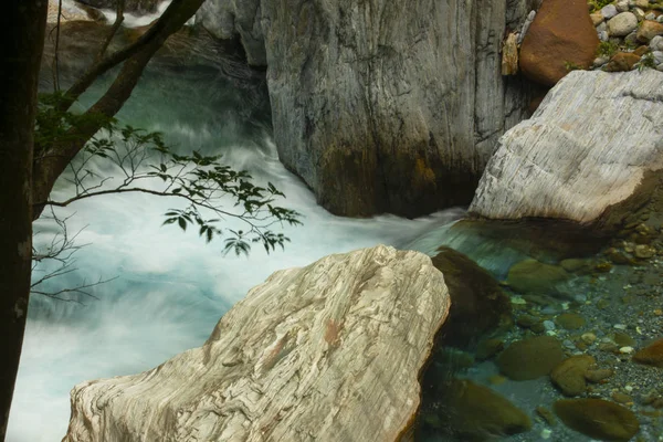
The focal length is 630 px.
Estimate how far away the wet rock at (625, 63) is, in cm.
647.3
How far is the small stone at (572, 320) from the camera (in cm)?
446.5
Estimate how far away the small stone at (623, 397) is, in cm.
366.0
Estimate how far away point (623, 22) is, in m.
6.71
